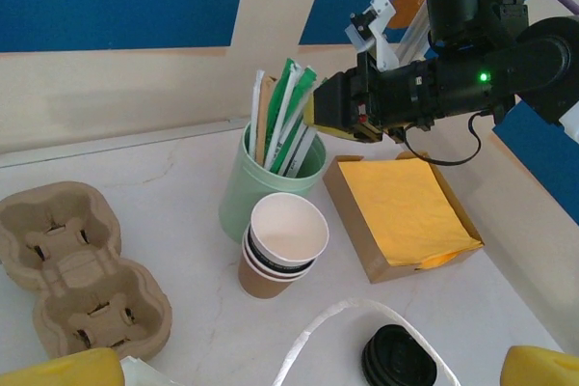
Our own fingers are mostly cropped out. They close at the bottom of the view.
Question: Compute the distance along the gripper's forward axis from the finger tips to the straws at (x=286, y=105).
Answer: The straws at (x=286, y=105) is 38.6 centimetres ahead.

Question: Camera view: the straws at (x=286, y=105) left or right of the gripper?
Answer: Left, that's it.

